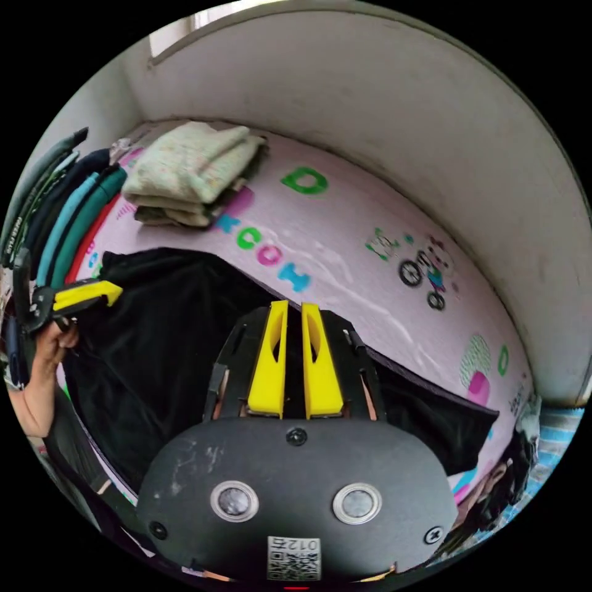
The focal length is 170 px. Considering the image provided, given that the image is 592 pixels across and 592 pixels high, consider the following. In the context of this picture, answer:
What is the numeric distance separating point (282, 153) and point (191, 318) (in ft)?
1.543

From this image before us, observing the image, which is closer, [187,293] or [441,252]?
[187,293]

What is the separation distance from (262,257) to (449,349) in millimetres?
436

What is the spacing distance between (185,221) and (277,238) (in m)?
0.179

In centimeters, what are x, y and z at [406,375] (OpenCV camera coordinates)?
(20.1, 13.6, 26.4)

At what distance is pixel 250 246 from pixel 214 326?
15.3 centimetres

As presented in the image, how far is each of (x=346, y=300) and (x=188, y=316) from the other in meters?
0.265

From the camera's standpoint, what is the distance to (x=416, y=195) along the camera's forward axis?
34.2 cm

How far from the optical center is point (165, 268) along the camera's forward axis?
9.64 inches

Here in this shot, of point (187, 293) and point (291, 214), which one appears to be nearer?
point (187, 293)

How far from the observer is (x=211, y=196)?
8.96 inches

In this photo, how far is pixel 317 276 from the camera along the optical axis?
293mm

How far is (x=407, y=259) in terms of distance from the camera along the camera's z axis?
318 millimetres

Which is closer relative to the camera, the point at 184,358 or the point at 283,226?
the point at 184,358

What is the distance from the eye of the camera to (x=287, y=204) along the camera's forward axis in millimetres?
326

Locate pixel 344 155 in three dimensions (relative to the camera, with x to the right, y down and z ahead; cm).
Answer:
(13.1, -40.6, 37.1)

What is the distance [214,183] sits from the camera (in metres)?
0.227

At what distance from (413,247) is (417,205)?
0.519 ft

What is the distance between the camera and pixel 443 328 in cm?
29.1

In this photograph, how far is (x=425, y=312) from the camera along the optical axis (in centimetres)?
29.5

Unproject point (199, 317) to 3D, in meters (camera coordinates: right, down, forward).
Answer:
(-0.155, 0.026, 0.248)
